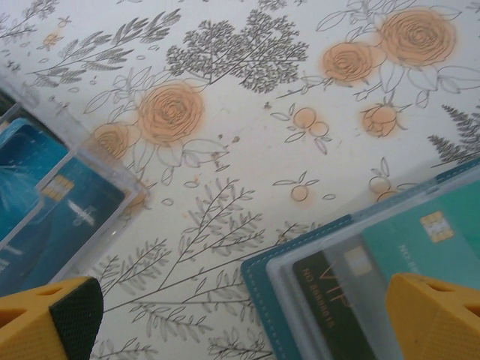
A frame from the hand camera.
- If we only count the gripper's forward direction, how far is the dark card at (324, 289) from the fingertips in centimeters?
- 2.5 centimeters
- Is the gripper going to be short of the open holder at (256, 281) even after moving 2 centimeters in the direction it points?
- Yep
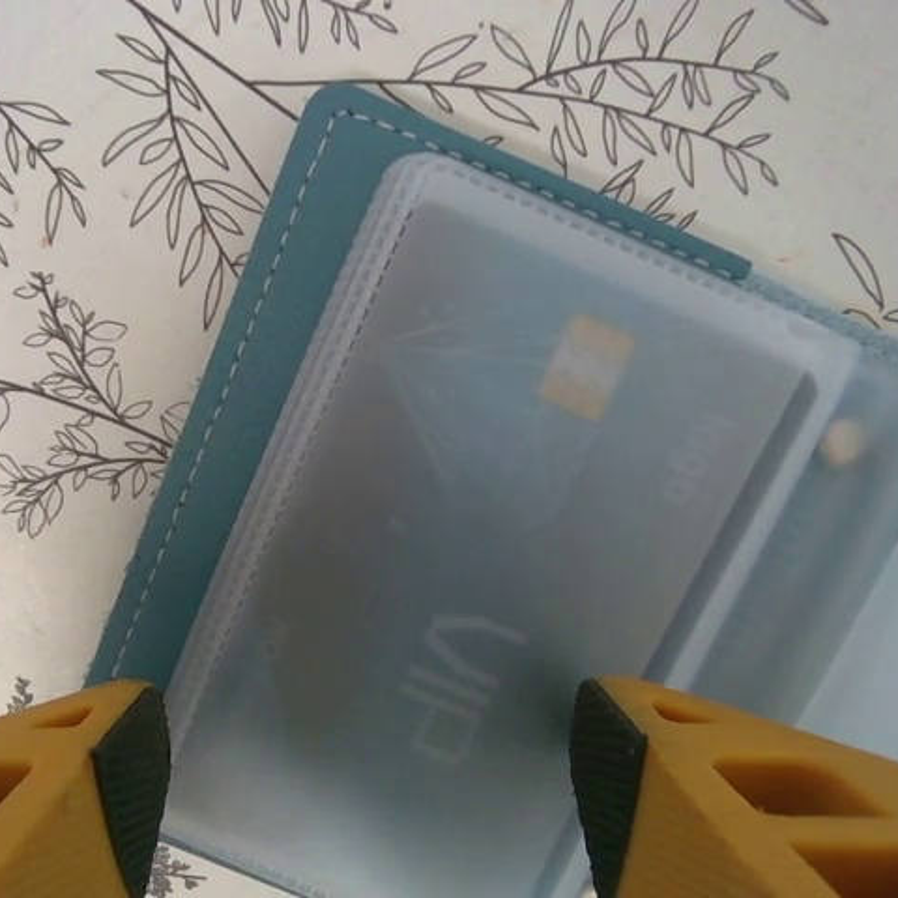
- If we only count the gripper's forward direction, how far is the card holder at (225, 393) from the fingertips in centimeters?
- 2.0 centimeters
